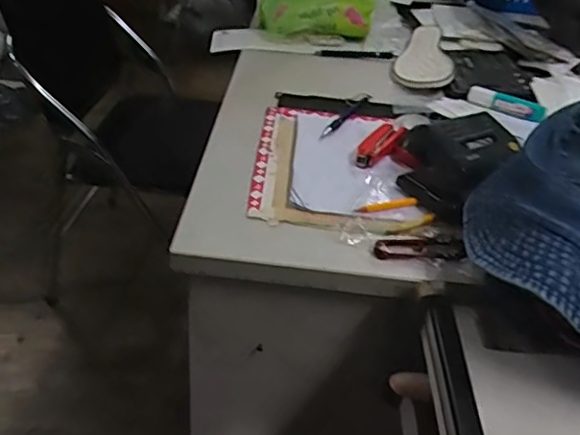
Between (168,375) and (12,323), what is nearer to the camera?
(168,375)

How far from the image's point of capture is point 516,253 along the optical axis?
0.427m

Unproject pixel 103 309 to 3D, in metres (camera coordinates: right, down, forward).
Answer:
(-0.456, 0.225, 1.365)

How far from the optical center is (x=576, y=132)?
459 mm

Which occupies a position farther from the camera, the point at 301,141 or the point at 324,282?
the point at 301,141

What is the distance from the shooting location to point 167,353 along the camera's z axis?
1.172 metres

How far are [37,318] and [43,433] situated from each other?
0.310 m

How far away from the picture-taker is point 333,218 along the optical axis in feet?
1.879

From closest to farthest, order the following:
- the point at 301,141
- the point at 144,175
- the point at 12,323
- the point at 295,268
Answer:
the point at 295,268 < the point at 301,141 < the point at 12,323 < the point at 144,175

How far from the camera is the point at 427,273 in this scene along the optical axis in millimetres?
527

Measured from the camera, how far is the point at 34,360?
122.7 centimetres

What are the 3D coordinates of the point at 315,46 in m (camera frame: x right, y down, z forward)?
(0.044, -0.296, 0.978)

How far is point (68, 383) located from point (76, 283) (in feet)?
0.972

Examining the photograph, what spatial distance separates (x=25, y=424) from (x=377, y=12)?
3.358ft

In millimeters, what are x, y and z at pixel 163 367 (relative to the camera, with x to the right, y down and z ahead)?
(-263, 312, 1166)

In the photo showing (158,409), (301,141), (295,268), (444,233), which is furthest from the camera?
(158,409)

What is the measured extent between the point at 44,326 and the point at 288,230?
0.960 metres

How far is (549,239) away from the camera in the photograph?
1.360 feet

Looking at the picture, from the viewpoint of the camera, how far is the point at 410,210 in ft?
1.916

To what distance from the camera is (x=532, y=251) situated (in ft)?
1.372

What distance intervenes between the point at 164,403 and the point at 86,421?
0.539 feet

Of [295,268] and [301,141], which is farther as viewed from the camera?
[301,141]

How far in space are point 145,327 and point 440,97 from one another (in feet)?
2.653
